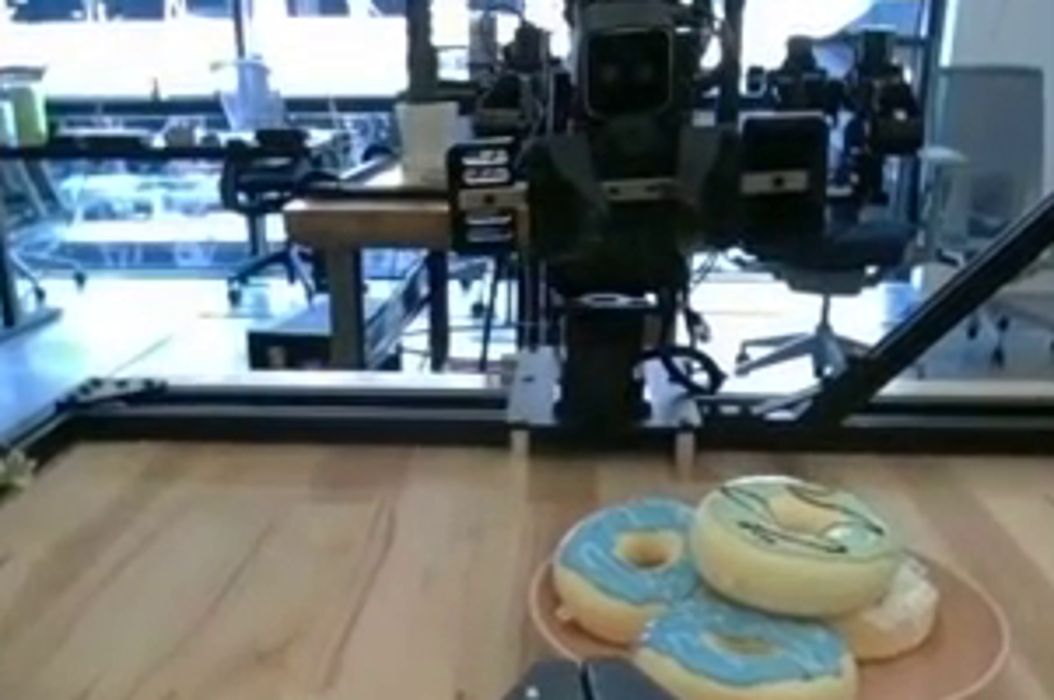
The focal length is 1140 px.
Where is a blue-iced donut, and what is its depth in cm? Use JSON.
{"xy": [761, 666], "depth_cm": 40.6}
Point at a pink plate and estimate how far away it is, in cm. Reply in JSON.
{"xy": [954, 680], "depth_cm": 44.1}
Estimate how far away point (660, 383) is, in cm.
76.4
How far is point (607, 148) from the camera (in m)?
0.561
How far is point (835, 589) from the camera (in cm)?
42.7
